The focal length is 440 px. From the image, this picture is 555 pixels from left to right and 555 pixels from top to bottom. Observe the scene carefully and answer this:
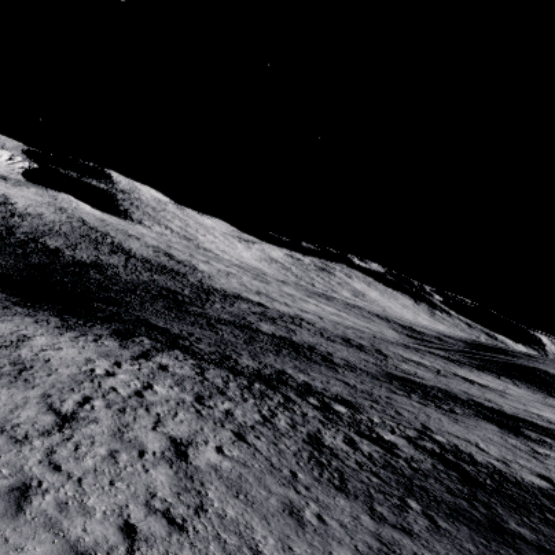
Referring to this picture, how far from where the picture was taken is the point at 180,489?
9.59m

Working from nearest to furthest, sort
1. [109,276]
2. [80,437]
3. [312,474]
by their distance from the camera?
[80,437], [312,474], [109,276]

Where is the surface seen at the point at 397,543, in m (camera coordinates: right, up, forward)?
(2.61, -5.99, 10.49)

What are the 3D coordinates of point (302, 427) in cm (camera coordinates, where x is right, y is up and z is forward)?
(86, -587, 1754)

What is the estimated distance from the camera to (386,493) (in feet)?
43.5

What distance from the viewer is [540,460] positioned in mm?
21769

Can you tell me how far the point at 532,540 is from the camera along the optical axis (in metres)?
12.8

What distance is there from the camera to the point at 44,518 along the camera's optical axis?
22.8ft

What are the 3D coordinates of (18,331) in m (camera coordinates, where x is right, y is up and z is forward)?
(-13.09, -2.78, 20.75)

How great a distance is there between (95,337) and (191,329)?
1283 cm

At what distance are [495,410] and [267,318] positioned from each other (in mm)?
29936

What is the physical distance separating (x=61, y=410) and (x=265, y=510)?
6.20m

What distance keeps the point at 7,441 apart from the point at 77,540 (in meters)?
3.55

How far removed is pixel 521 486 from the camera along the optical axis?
17154 millimetres

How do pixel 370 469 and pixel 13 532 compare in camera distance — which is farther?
pixel 370 469

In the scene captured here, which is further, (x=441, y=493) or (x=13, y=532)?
(x=441, y=493)

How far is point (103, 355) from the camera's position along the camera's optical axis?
66.4 feet

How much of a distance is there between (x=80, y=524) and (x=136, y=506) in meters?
1.33

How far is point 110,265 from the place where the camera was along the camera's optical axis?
228 ft

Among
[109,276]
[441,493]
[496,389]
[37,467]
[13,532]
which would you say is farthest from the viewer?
[109,276]

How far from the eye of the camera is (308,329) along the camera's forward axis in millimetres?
58157

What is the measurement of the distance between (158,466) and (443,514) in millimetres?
8011

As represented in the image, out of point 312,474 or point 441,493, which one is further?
point 441,493
